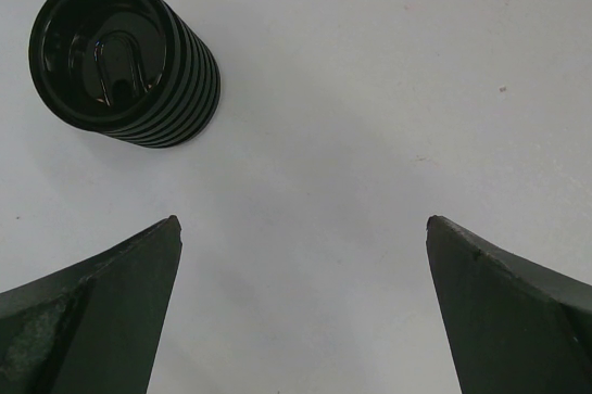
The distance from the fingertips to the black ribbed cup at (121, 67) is 176 mm.
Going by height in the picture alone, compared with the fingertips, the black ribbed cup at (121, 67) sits higher.
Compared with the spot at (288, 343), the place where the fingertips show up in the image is higher.
